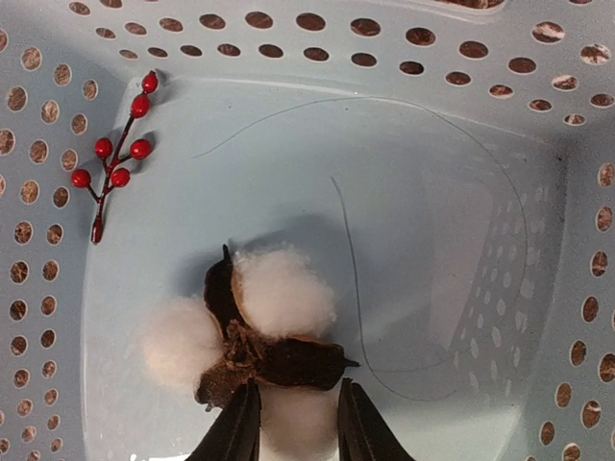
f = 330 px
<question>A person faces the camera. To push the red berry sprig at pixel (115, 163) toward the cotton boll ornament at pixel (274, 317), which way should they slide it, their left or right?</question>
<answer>left</answer>
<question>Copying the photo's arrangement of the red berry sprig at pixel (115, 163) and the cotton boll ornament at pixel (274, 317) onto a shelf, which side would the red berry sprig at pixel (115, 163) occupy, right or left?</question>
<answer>left</answer>
